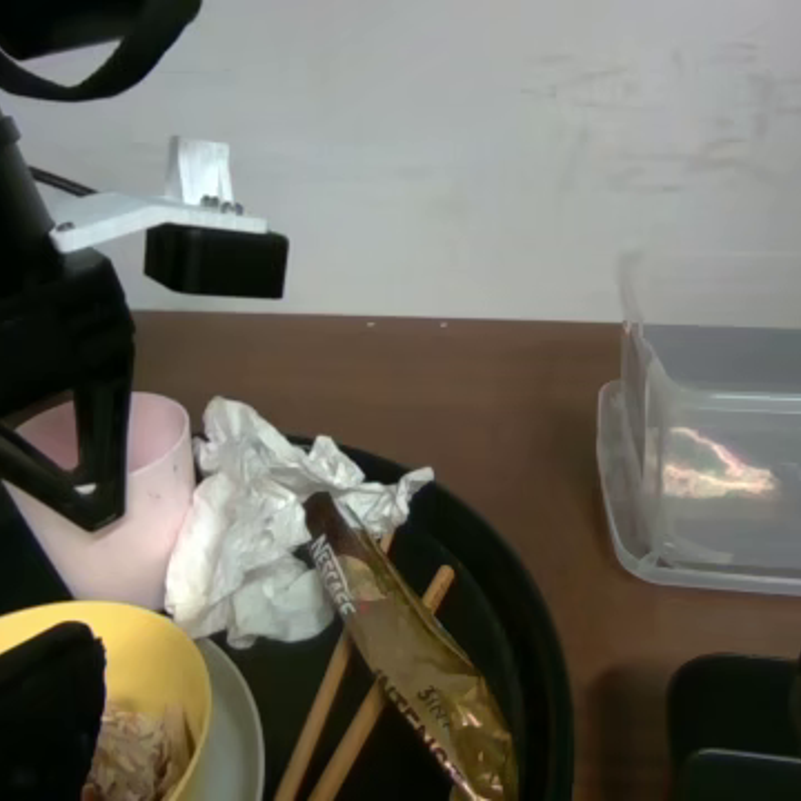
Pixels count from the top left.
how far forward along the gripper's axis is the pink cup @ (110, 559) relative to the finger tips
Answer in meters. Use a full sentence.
In the gripper's forward direction, the gap from the tips to the pink cup @ (110, 559) measures 0.168 m.

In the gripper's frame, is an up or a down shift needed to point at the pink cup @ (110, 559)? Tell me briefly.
Move the gripper down.

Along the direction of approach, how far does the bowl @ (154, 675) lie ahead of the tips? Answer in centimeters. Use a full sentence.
To be level with the bowl @ (154, 675), the gripper must still advance 11.9 cm.

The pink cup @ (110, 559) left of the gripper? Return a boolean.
true

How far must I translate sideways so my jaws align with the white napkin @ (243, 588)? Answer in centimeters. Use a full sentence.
Measured left/right from the fingertips, the white napkin @ (243, 588) sits 8.7 cm to the left.

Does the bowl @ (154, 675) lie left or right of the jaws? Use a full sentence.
To line up with the bowl @ (154, 675), the gripper must shift left.

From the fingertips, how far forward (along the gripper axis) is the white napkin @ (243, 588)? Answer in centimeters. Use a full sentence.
Along the gripper's pointing direction, the white napkin @ (243, 588) lies ahead of the fingertips by 17.7 cm.

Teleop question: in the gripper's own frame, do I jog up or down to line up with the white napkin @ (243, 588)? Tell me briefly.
Move down.

